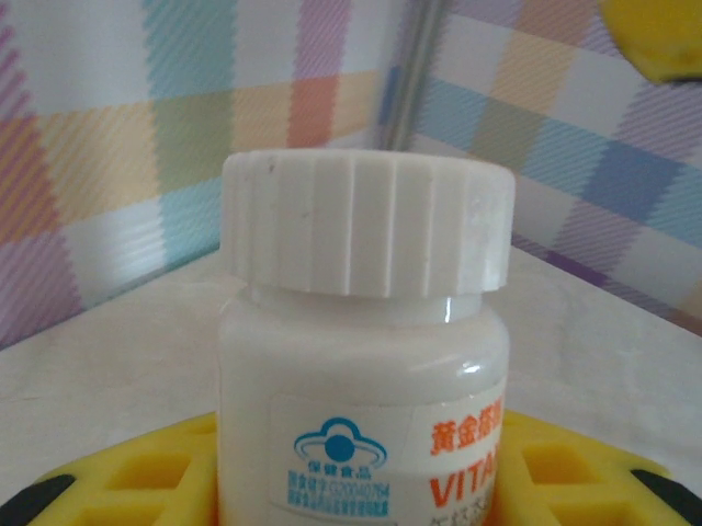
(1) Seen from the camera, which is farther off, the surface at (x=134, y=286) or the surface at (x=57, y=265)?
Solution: The surface at (x=134, y=286).
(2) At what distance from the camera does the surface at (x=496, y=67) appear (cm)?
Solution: Approximately 60.2 centimetres.
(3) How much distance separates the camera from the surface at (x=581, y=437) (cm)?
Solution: Approximately 6.9 centimetres.
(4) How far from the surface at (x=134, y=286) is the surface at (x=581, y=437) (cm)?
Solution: Approximately 42.2 centimetres.
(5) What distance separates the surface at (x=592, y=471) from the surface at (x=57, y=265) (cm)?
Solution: Approximately 39.5 centimetres.
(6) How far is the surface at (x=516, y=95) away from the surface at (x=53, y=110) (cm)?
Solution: Approximately 55.5 centimetres.
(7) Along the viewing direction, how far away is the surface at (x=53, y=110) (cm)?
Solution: Approximately 29.5 centimetres.
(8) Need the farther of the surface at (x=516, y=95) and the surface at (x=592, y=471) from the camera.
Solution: The surface at (x=516, y=95).
